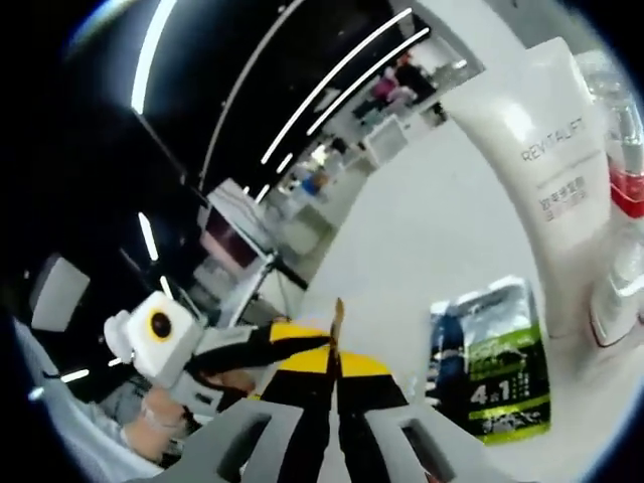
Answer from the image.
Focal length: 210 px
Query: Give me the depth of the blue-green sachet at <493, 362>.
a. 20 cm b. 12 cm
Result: b. 12 cm
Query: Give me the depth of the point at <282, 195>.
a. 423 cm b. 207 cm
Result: a. 423 cm
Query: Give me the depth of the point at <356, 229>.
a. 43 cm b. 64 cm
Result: b. 64 cm
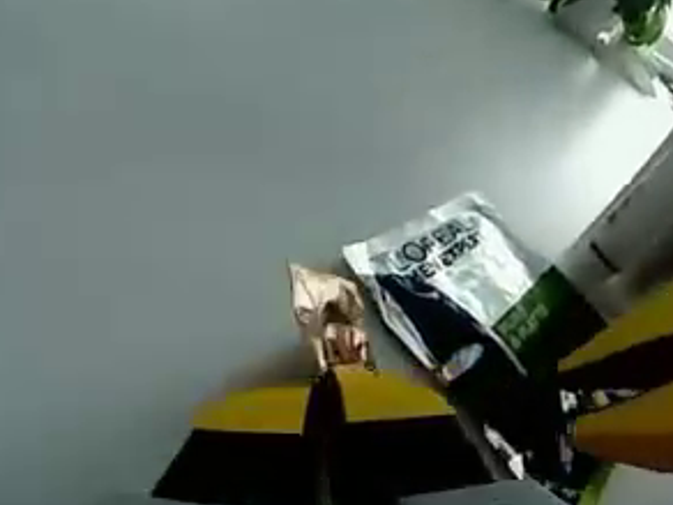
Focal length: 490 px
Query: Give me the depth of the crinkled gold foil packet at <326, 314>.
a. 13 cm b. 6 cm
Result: a. 13 cm
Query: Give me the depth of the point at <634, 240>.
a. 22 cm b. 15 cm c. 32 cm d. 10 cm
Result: a. 22 cm
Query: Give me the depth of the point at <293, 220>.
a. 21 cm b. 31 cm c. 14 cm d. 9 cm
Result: a. 21 cm
